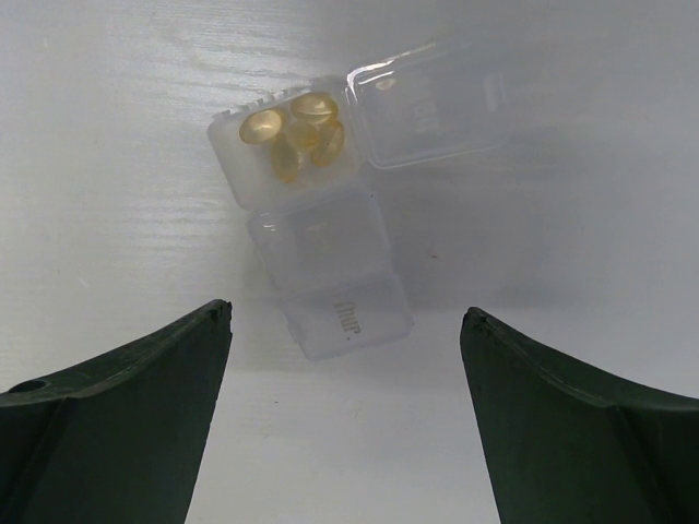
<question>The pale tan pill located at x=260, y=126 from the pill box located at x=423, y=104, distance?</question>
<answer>Around 53 mm.</answer>
